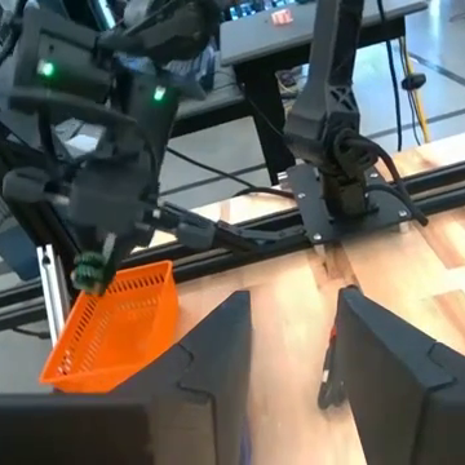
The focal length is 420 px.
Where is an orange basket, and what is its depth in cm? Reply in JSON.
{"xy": [119, 331], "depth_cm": 49.5}
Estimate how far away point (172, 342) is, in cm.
47.1
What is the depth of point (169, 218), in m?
0.371
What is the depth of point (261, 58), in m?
0.916
